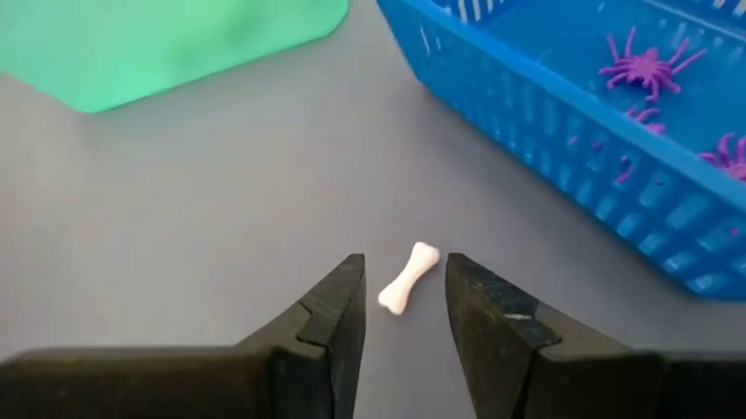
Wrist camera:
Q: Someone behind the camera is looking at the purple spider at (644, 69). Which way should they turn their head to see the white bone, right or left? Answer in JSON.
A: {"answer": "left"}
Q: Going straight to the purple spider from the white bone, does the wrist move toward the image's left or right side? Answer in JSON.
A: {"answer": "right"}
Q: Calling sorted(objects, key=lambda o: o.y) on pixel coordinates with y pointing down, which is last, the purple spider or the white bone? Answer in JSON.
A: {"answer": "the white bone"}
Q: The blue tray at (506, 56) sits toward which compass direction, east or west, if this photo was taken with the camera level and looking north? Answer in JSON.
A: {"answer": "east"}
